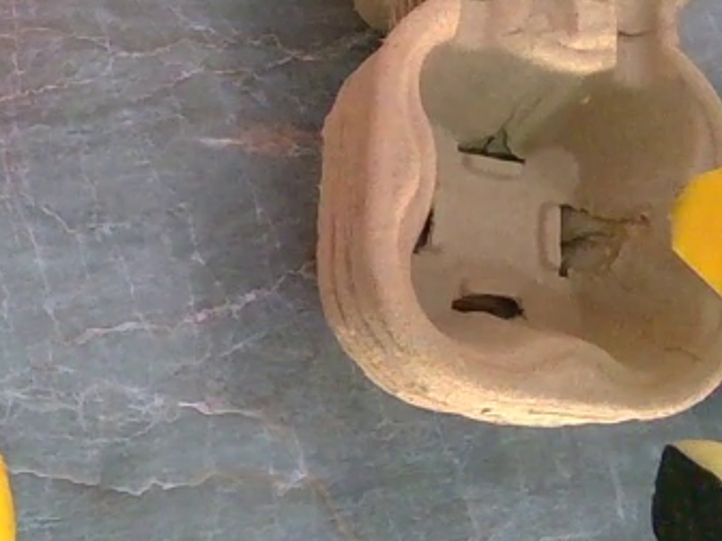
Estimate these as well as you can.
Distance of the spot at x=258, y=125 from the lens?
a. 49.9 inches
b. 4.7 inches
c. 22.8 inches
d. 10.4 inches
d
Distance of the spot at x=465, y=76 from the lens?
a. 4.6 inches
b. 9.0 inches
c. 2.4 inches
b
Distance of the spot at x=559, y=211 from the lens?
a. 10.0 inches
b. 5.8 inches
a
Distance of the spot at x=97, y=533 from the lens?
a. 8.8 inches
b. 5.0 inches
a
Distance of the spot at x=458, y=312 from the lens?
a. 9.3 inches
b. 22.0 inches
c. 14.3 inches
a
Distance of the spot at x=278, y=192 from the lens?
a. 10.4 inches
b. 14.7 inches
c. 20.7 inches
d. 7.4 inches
a
